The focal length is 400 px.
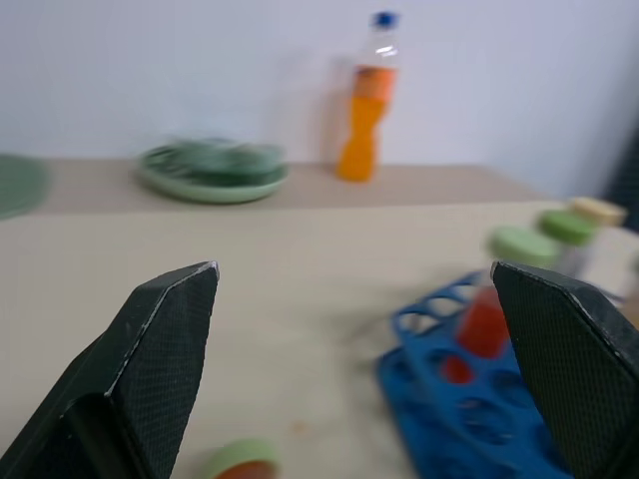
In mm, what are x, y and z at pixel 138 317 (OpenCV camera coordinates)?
(-31, 13, 67)

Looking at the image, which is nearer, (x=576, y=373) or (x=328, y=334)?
(x=576, y=373)

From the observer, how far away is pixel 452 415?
192 millimetres

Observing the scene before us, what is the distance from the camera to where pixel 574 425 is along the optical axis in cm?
7.0

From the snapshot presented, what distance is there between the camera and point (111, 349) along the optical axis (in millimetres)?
62

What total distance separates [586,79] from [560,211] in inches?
32.96

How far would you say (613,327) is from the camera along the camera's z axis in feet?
0.213

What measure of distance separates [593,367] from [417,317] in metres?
0.225

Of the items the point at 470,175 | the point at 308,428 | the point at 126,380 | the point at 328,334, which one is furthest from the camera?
the point at 470,175

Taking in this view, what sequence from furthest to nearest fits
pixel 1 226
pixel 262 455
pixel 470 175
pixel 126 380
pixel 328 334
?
1. pixel 470 175
2. pixel 1 226
3. pixel 328 334
4. pixel 262 455
5. pixel 126 380

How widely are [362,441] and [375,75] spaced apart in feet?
1.622

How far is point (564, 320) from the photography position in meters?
0.072

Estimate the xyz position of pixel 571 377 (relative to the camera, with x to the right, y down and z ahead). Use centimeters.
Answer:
(4.6, 2.5, 7.1)

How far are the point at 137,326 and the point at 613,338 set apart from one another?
0.254 feet

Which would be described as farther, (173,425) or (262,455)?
(262,455)

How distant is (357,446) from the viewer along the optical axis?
21.9cm

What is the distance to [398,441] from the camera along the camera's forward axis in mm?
226

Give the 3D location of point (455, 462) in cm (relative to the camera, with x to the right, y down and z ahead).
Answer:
(6.9, 11.2, 19.7)

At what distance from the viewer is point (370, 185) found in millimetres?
642

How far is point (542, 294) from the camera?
0.079 m

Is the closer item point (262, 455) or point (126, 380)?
point (126, 380)

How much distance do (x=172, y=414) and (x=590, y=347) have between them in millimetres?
75

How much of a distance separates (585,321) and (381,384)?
0.209 m
